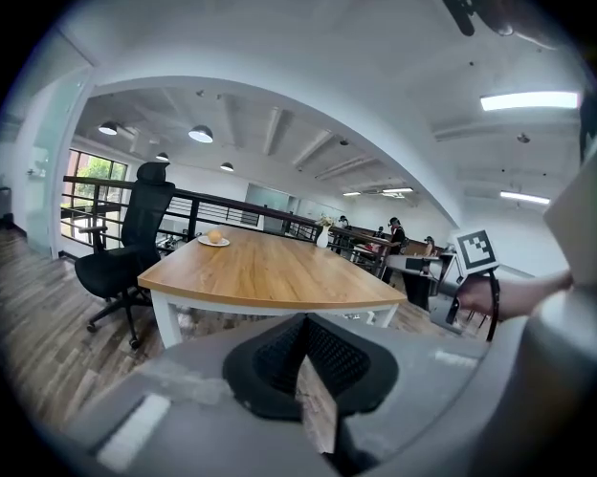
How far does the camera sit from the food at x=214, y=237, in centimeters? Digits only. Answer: 61.6
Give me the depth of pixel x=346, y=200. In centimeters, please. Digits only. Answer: 663.4
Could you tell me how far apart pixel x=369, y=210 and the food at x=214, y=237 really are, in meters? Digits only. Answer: 6.493
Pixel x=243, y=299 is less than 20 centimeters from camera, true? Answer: No.
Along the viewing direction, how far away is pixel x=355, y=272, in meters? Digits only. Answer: 0.801
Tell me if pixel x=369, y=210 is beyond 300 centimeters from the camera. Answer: Yes.
